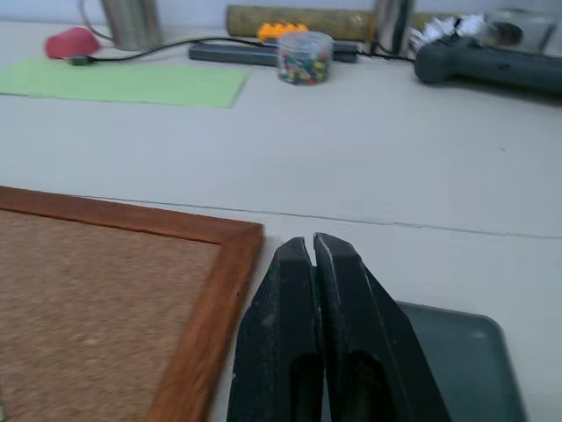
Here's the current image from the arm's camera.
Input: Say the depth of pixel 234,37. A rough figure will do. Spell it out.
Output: fifty-three centimetres
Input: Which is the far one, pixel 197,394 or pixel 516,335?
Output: pixel 516,335
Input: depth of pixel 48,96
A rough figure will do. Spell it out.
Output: thirty-seven centimetres
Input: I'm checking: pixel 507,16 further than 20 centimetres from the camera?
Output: yes
